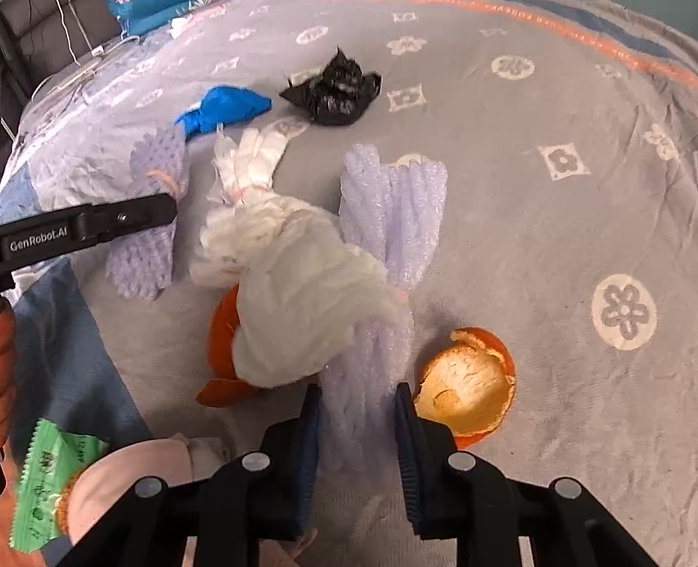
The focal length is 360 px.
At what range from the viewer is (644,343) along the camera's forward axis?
14.1 centimetres

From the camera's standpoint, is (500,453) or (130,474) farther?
(500,453)

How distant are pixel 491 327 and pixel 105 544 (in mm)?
174

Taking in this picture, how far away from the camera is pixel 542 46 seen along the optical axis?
30.3cm

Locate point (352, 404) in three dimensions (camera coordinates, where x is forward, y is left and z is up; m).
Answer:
(0.108, -0.001, -0.038)

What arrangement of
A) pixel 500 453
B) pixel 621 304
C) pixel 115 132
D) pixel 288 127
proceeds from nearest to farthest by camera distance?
pixel 500 453
pixel 621 304
pixel 288 127
pixel 115 132

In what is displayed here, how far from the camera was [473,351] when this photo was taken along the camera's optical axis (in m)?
0.145

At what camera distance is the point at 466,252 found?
0.192 meters

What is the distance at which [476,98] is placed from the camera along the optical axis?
0.267 metres

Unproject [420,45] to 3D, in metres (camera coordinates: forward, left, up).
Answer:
(0.337, -0.079, 0.274)

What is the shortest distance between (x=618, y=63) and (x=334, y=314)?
0.474 metres

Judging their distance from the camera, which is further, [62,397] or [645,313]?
[62,397]

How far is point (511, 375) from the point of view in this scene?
0.451 ft

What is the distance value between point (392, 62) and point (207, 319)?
31.5 centimetres

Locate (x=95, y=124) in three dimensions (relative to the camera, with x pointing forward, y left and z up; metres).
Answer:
(0.434, 0.418, 0.268)

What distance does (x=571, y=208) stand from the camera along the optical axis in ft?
0.642

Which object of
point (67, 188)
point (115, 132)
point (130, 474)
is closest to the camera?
point (130, 474)

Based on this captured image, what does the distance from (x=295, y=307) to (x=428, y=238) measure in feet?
0.225

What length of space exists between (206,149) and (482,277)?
267mm

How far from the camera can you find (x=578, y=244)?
18.2cm

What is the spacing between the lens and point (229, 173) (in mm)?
235

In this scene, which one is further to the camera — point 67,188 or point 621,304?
point 67,188

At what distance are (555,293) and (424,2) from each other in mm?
530
